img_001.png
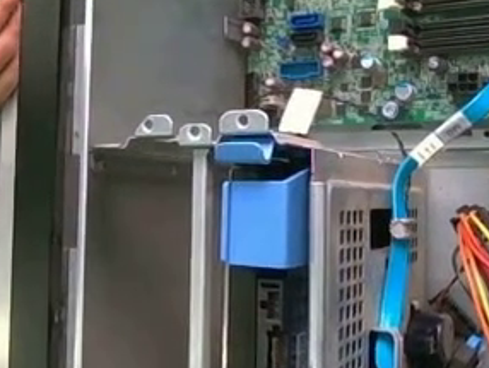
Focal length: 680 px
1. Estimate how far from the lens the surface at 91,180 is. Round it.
0.24 metres
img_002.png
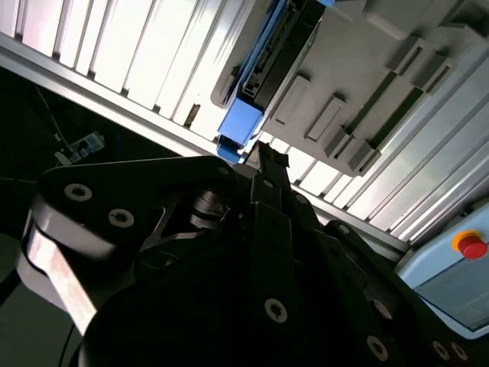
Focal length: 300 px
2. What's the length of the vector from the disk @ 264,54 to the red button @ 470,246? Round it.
0.37 metres
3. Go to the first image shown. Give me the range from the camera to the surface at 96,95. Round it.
0.24 metres
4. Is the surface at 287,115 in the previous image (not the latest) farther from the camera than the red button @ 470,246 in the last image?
no
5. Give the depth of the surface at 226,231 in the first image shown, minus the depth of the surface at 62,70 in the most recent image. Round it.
-0.12 metres
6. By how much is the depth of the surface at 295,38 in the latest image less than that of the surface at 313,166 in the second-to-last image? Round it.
0.05 metres
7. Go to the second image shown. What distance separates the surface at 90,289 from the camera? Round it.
0.07 metres
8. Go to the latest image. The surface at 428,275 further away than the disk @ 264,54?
yes
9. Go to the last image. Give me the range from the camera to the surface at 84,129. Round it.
1.23 metres
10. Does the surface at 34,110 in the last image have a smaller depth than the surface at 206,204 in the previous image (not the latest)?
no
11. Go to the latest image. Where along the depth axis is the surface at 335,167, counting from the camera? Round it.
0.38 metres
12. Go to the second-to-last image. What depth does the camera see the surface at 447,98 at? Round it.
0.32 metres
